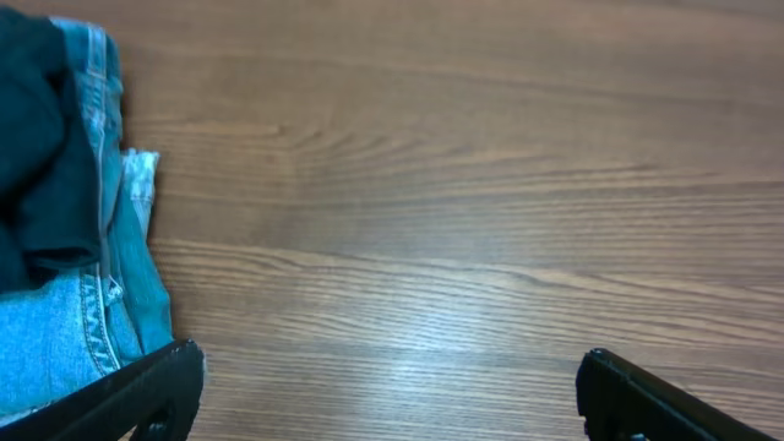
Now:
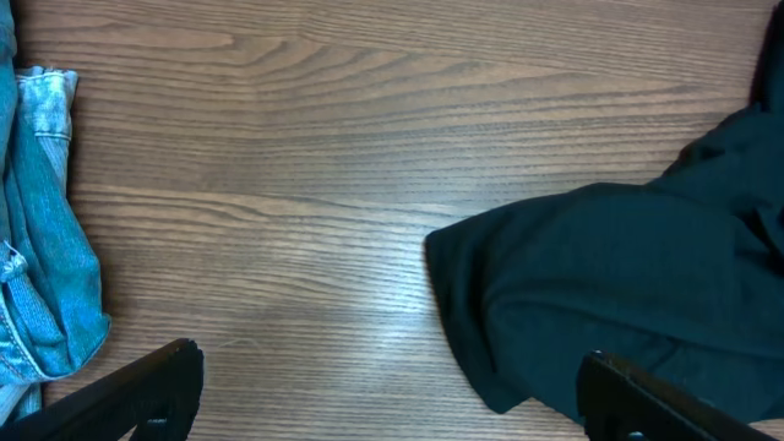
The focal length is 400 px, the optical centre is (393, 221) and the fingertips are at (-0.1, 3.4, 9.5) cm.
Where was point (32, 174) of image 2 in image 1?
[126, 228]
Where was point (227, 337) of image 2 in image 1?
[264, 367]
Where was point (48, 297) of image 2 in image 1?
[134, 321]
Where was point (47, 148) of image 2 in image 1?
[137, 209]
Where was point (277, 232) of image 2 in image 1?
[309, 279]
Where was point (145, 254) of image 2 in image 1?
[200, 295]
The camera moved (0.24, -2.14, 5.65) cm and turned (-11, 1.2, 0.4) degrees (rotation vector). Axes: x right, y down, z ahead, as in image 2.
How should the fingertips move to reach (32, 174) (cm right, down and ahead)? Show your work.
Same point in image 1: (126, 228)
Lens distortion: small
With the camera's turn undone = (126, 228) rotated by (11, -1.2, -0.4) degrees = (109, 152)
Disparity in x = 109 - 32 = 77 px
Pixels from centre = 109 - 393 = -284 px
Depth = (focal length * move right - pixels from centre * move ahead) / disparity = (400 * 0.24 - (-284) * 5.65) / 77 = (96 - (-1604.6)) / 77 = 1700.6 / 77 = 22.1 cm
Right of the camera: about -20.2 cm
Down from the camera: about -2.6 cm
Offset = (right, down, depth) - fingertips = (-20.2, -2.6, 22.1) - (-0.1, 3.4, 9.5) = (-20.1, -6.0, 12.6) cm
Between the fingers? no
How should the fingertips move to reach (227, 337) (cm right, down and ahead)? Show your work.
Same point in image 1: (264, 367)
Lens distortion: small
With the camera's turn undone = (264, 367) rotated by (11, -1.2, -0.4) degrees = (262, 286)
Disparity in y = 286 - 337 = -51 px
Pixels from centre = 286 - 221 = 65 px
Depth = (focal length * move down - pixels from centre * move ahead) / disparity = (400 * (-2.14) - 65 * 5.65) / (-51) = (-856 - 367.25) / (-51) = -1223.25 / (-51) = 24.0 cm
Right of the camera = (x - centre x) * depth / focal length = (227 - 393) * 24.0 / 400 = -10.0 cm
Down from the camera = (y - centre y) * depth / focal length = (337 - 221) * 24.0 / 400 = 7.0 cm
Offset = (right, down, depth) - fingertips = (-10.0, 7.0, 24.0) - (-0.1, 3.4, 9.5) = (-9.9, 3.6, 14.5) cm
Between the fingers? no
